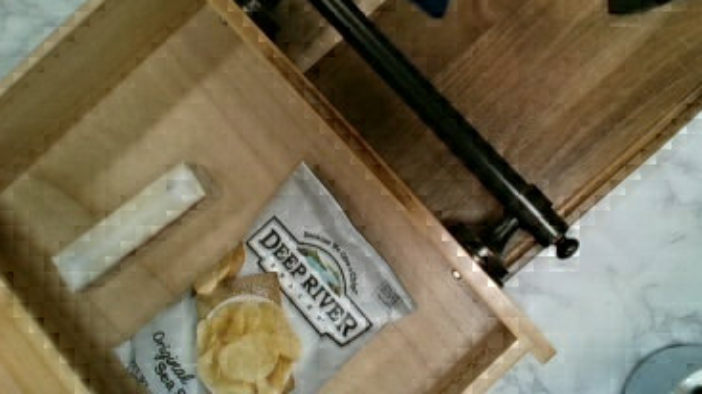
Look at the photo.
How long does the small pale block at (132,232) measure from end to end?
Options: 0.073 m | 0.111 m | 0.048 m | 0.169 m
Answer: 0.111 m
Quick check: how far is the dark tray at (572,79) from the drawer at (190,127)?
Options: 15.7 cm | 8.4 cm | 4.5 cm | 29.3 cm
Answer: 29.3 cm
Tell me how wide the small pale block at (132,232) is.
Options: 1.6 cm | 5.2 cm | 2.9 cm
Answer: 2.9 cm
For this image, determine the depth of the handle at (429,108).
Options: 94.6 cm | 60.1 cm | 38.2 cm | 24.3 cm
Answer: 38.2 cm
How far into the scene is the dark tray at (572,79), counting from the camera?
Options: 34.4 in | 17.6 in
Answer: 17.6 in
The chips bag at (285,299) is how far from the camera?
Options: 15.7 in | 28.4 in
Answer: 15.7 in
